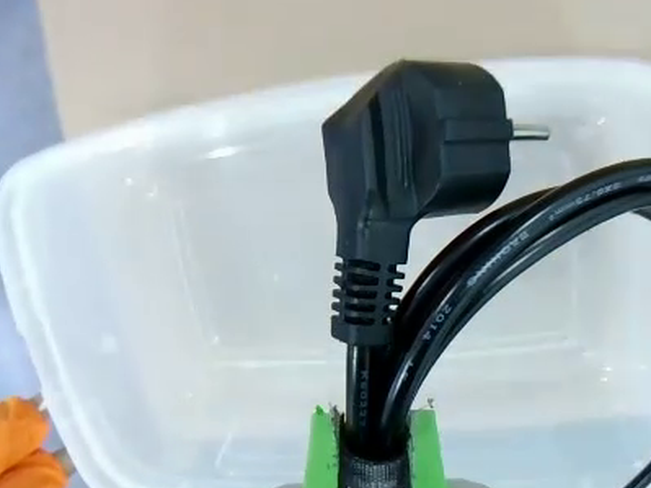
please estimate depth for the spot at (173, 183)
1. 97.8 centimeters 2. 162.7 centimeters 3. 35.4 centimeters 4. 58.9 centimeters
3
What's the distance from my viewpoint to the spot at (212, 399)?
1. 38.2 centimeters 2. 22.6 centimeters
1
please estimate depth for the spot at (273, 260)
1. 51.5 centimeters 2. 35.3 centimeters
2
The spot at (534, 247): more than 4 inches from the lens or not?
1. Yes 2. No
1
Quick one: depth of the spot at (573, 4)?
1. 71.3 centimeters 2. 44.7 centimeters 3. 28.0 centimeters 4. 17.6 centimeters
3
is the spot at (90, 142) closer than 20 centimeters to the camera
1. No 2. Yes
1
